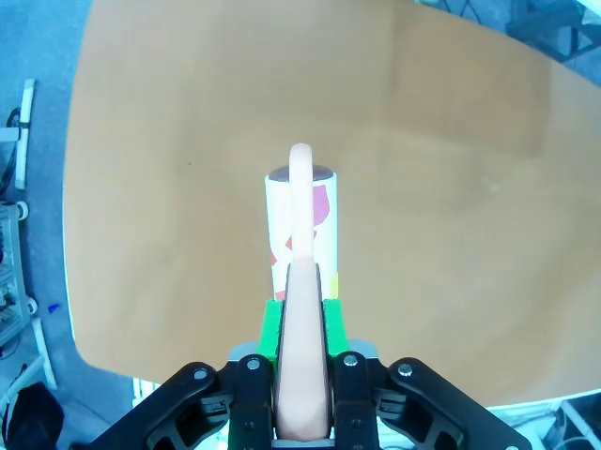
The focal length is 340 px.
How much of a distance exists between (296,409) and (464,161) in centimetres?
39.7

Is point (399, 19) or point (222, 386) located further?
point (399, 19)

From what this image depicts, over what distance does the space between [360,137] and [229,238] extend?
0.20 meters

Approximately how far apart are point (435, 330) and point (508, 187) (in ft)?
0.75

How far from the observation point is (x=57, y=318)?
1309mm

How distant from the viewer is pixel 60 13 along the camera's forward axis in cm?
100.7

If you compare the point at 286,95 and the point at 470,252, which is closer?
the point at 286,95

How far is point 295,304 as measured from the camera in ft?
0.44

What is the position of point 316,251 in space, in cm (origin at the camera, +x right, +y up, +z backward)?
(0.9, -1.1, -16.8)

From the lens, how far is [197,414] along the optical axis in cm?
9.2

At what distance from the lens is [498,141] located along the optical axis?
1.280ft

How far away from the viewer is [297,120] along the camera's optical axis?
15.14 inches

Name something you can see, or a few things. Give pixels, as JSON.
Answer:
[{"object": "roller", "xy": [320, 234]}]

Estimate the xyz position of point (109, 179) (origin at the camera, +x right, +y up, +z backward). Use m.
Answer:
(-0.249, 0.066, -0.396)

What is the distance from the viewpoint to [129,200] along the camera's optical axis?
0.40 m

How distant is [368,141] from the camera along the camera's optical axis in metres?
0.39

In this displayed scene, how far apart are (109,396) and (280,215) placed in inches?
70.29
